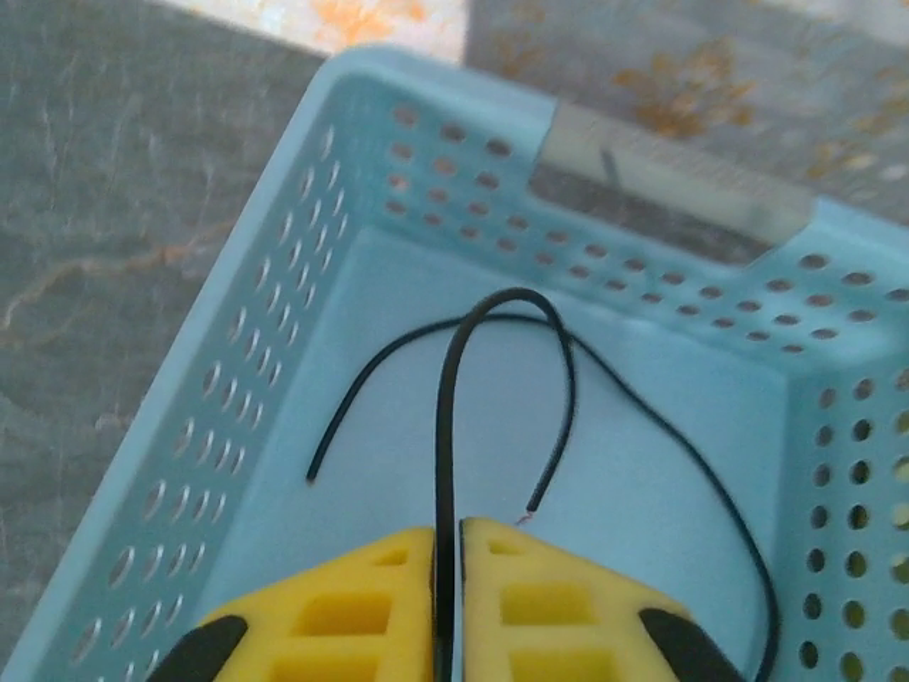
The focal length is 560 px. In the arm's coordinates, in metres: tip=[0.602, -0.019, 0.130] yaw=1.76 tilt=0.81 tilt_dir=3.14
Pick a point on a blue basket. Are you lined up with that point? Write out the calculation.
Blue basket: at (387, 216)
Where the gripper would land if lowered vertically: (399, 544)
Offset right in the image ~ -0.009 m
Offset up in the image ~ 0.118 m
Image right, in the arm's axes = (cos(yaw), sin(yaw)) = (cos(1.76), sin(1.76)) = (-0.188, 0.982)
Image up, in the arm's axes = (-sin(yaw), cos(yaw)) = (-0.982, -0.188)
Move = offset right * image right + offset up * image up = -0.009 * (-0.188, 0.982) + 0.118 * (-0.982, -0.188) = (-0.114, -0.031) m
Target = tip + move = (0.602, -0.019) + (-0.114, -0.031) = (0.488, -0.050) m
Distance to move = sqrt((-0.114)**2 + (-0.031)**2) = 0.118 m
Lined up (within 0.02 m)? 0.118 >= 0.02, so no
